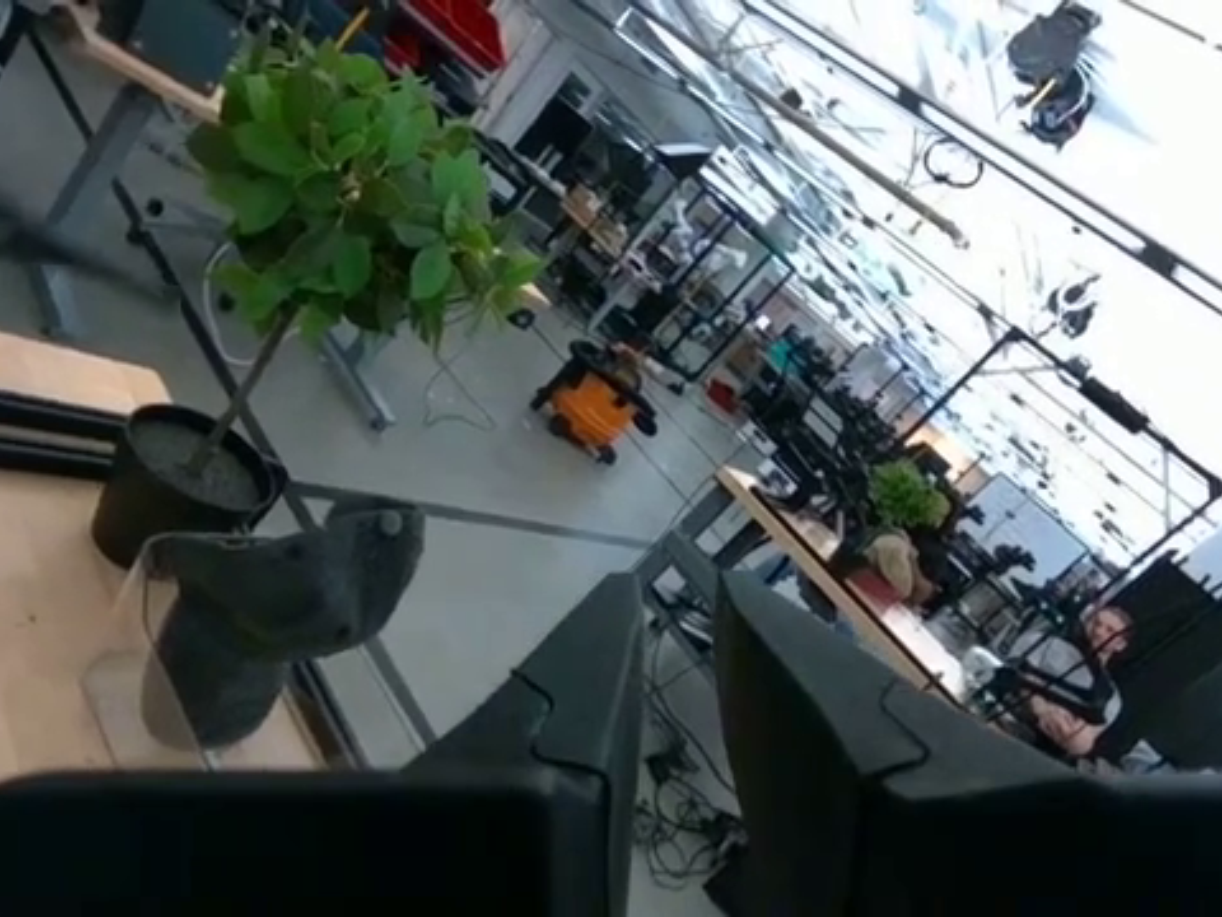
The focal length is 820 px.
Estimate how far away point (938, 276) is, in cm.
413.4
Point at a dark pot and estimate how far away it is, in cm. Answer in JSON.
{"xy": [148, 508], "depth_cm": 61.1}
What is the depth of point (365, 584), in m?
0.512
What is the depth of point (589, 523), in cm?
400.0
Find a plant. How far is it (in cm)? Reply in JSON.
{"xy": [907, 500], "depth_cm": 261.6}
